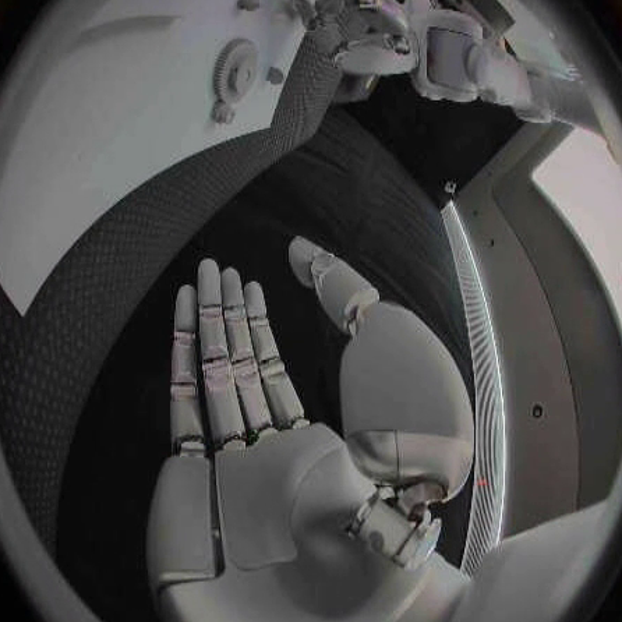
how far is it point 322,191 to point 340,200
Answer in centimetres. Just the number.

14.0

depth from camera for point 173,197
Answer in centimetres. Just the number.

16.8

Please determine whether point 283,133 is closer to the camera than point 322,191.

yes

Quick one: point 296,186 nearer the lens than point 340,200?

yes

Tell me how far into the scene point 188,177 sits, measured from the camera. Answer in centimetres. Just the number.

17.7

